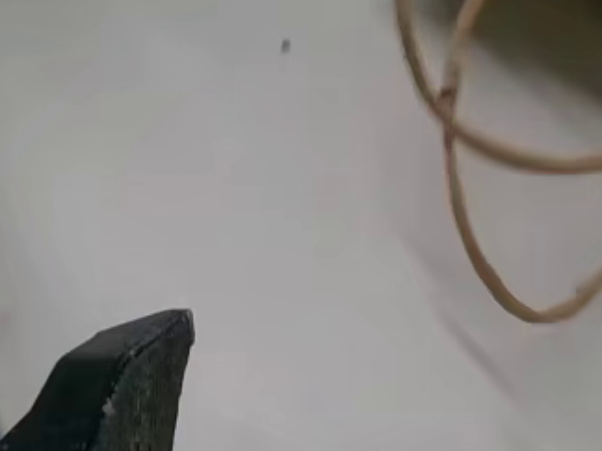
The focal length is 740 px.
Operator: Please report the distance between the lens and the spot at (461,344). Tell me briefly.
Robot: 18.0 cm.
Operator: How far away from the viewer does the spot at (143,385) sit? Tell me briefly.
Robot: That's 8.3 cm.
Operator: What's the camera depth reading for the spot at (471,333)? Tell me briefly.
Robot: It's roughly 18.2 cm from the lens.
